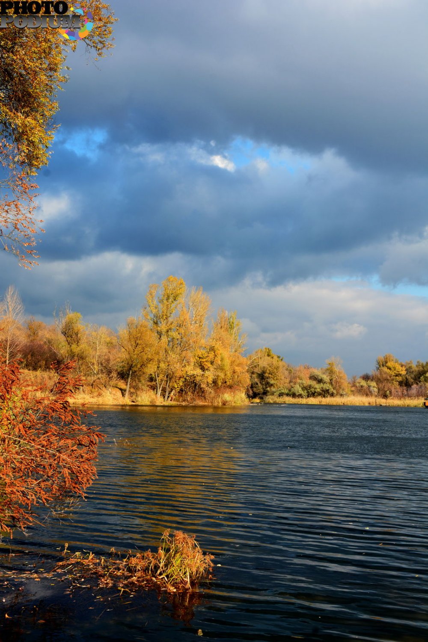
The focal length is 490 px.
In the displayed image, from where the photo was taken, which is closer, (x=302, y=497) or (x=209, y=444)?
(x=302, y=497)

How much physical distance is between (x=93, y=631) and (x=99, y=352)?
66.1 meters

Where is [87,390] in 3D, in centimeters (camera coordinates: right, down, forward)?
(-1706, 932, 6550)

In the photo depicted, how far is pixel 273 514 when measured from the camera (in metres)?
12.5

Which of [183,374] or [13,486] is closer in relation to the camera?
[13,486]

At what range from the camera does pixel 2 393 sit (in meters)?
7.92

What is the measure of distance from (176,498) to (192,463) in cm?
656

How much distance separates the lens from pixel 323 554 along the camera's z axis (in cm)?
952

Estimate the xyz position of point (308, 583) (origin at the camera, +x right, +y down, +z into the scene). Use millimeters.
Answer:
(1552, 4316, 8016)

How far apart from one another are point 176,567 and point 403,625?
329 centimetres

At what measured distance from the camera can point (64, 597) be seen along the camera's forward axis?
22.7ft

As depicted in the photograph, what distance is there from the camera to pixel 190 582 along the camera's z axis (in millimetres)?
7672

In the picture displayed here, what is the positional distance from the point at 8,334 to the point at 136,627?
4727 cm

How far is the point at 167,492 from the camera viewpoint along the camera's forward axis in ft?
48.1

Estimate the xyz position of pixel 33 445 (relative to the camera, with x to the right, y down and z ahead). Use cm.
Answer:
(-315, 218, 850)

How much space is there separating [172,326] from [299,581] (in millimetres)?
62832

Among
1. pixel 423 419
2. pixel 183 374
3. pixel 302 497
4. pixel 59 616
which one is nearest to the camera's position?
pixel 59 616

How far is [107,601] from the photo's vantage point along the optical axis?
689 cm

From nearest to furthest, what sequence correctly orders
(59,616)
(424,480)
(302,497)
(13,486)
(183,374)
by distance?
1. (59,616)
2. (13,486)
3. (302,497)
4. (424,480)
5. (183,374)

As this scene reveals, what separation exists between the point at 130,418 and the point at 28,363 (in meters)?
39.4

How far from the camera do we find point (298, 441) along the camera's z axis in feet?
101

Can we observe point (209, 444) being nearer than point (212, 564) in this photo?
No

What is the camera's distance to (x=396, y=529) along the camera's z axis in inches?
455
